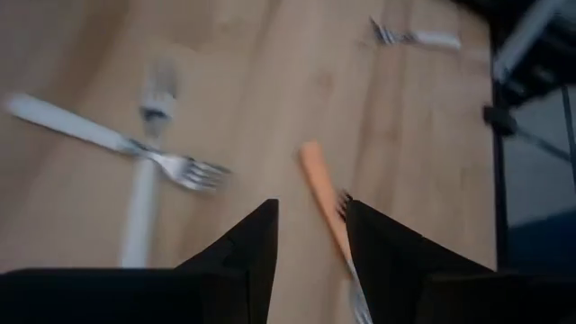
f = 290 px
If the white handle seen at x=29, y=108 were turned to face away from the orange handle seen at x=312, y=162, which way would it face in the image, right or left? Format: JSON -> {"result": "left"}
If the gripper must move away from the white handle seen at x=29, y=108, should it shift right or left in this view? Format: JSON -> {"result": "right"}
